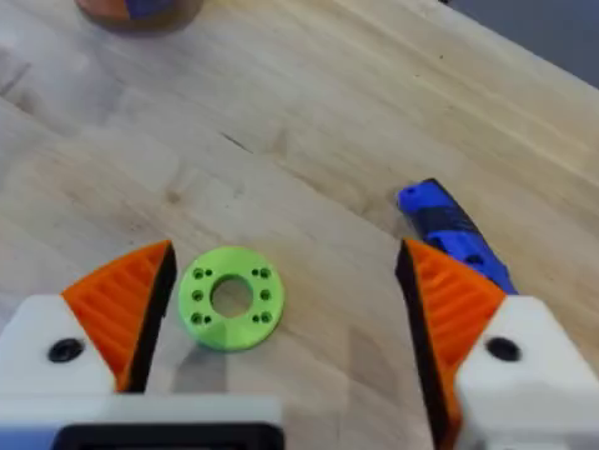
> Where along the depth axis is the blue screwdriver located at [451, 238], counting from the camera (millimeters)?
422 millimeters
> Does the camera see pixel [276, 379] at a greater distance than pixel [389, 34]?
No
> In three-dimensional space, how far apart are pixel [356, 364] and pixel [276, 379] (millimeters)?
72 millimeters
> What's the distance from my viewpoint to pixel [305, 140] (millimeters)?
469 millimeters
> How far do you reckon pixel [305, 140] is from the blue screwdriver located at [451, 238] (millimeters)?
171 millimeters
> Less than 500 millimeters from the camera: is that where pixel [356, 364] is?
Yes
